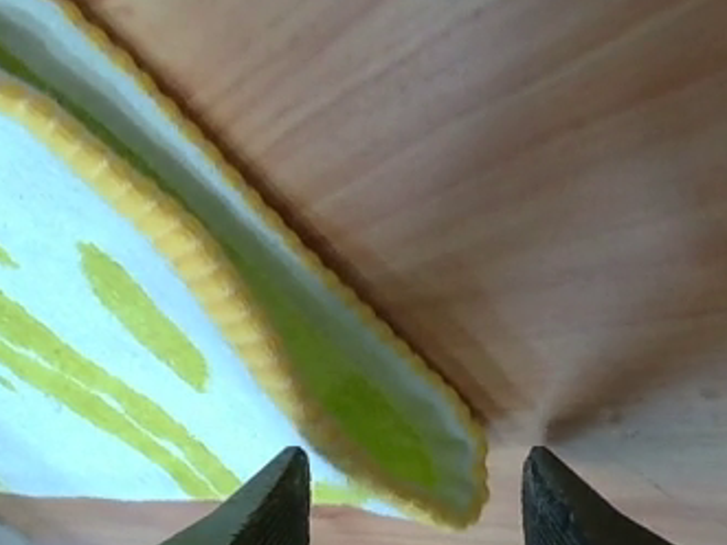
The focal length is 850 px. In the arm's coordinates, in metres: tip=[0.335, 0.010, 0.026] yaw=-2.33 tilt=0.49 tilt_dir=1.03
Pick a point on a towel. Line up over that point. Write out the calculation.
Towel: pixel (49, 297)
Where the gripper would land: (416, 470)
Gap right in the image ≈ -0.096 m
Gap up in the image ≈ -0.012 m (as if seen from straight overhead; perspective puts the point's pixel above the landing spot)
Image right, in the arm's axes = (cos(yaw), sin(yaw)) = (cos(-2.33), sin(-2.33)) = (-0.688, -0.725)
Image up, in the arm's axes = (-sin(yaw), cos(yaw)) = (0.725, -0.688)
Move = gap right × image right + gap up × image up = -0.096 × (-0.688, -0.725) + (-0.012) × (0.725, -0.688) = (0.057, 0.078) m
Goal = tip + move = (0.335, 0.010) + (0.057, 0.078) = (0.392, 0.088) m
Length of the move = √(0.057² + 0.078²) = 0.097 m
Lined up already (within 0.02 m)? 0.097 ≥ 0.02, so no
